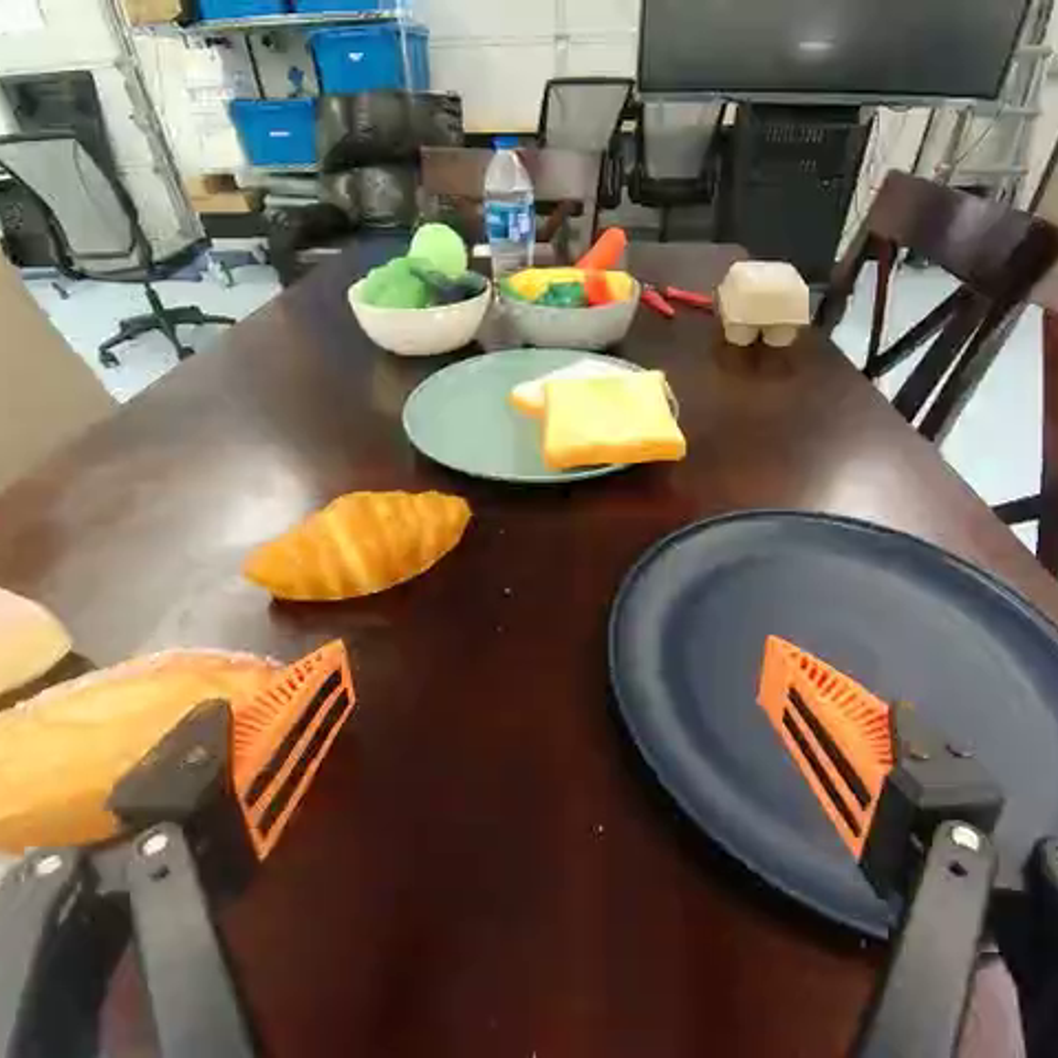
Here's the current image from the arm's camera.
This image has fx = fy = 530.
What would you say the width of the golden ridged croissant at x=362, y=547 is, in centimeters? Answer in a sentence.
The estimated width of the golden ridged croissant at x=362, y=547 is 6.7 centimeters.
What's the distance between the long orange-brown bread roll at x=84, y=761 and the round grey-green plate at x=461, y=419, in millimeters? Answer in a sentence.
Going straight from the long orange-brown bread roll at x=84, y=761 to the round grey-green plate at x=461, y=419 covers 376 millimeters.
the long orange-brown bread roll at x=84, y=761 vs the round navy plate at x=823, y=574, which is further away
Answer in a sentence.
In this photo, of the long orange-brown bread roll at x=84, y=761 and the round navy plate at x=823, y=574, the more distant one is the round navy plate.
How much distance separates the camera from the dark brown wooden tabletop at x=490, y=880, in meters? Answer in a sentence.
From the lens, the dark brown wooden tabletop at x=490, y=880 is about 0.212 meters away.
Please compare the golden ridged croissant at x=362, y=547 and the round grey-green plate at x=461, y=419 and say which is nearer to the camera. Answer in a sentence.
Checking the golden ridged croissant at x=362, y=547 against the round grey-green plate at x=461, y=419, the one with less depth is the golden ridged croissant.
